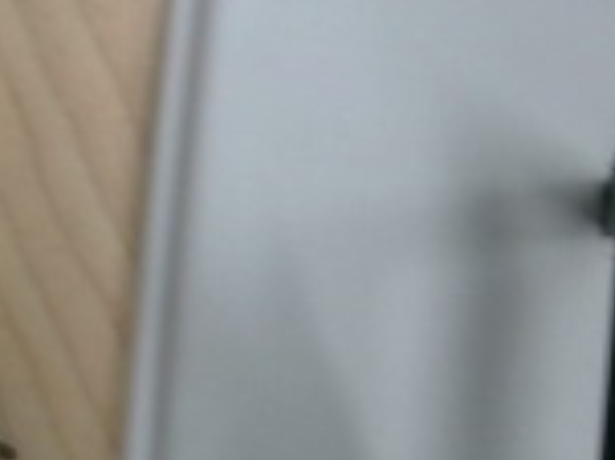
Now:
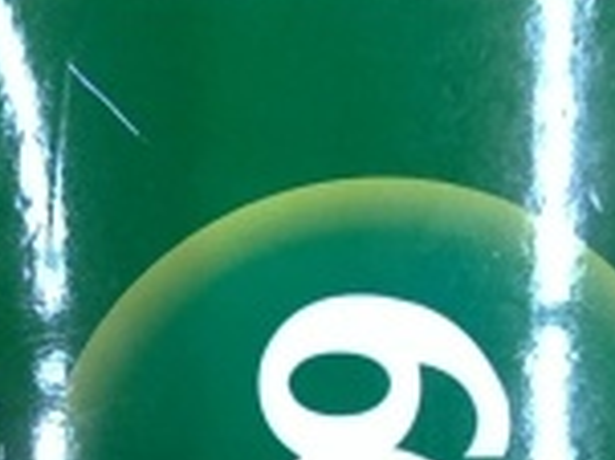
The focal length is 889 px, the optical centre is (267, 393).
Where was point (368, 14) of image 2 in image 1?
out of view
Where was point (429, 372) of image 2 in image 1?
out of view
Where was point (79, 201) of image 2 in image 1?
out of view
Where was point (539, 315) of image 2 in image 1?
out of view
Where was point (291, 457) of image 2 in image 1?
out of view
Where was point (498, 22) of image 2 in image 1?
out of view
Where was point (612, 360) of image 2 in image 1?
out of view
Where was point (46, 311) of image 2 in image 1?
out of view
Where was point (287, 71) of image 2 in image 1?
out of view
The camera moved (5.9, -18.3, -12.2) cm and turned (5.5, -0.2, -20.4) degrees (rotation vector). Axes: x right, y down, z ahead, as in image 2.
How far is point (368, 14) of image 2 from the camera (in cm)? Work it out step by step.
Match in image 1: out of view, so can't triangulate
Depth ≈ 7.1 cm
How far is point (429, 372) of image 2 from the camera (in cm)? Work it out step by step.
Match in image 1: out of view, so can't triangulate
Depth ≈ 7.4 cm
